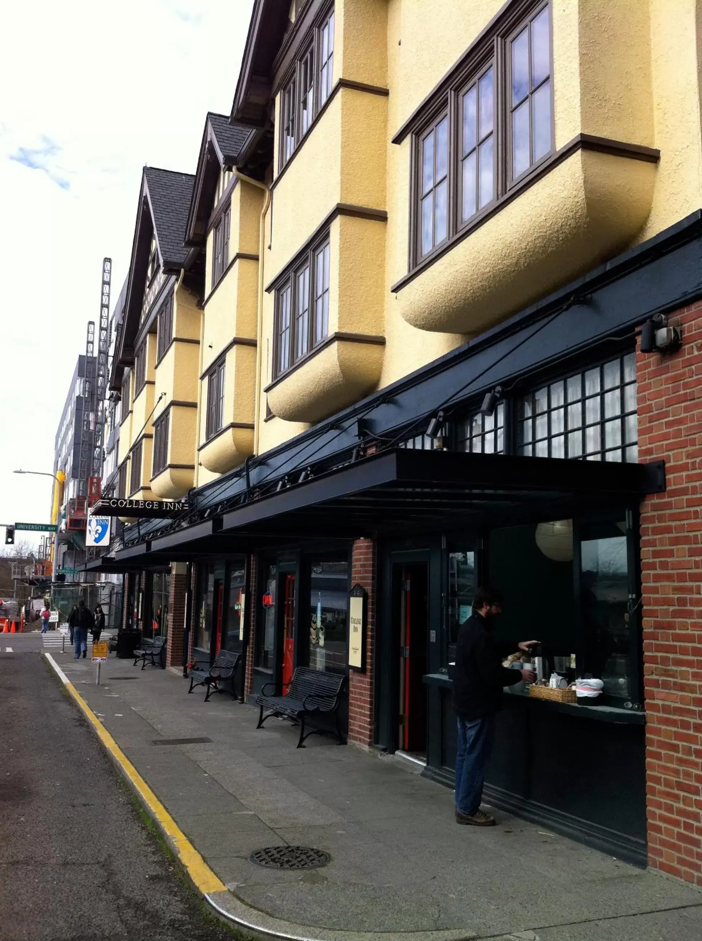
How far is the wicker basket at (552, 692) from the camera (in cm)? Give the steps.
Endpoints: (528, 691), (576, 695)
True size ~ 37.7 cm
Size in pixels = sqrt((576 - 528)**2 + (695 - 691)**2) = 48 px
Focal length ~ 860 px
Distance from the camera = focal length * true size / size in pixels = 860 * 37.7 / 48 = 675.5 cm
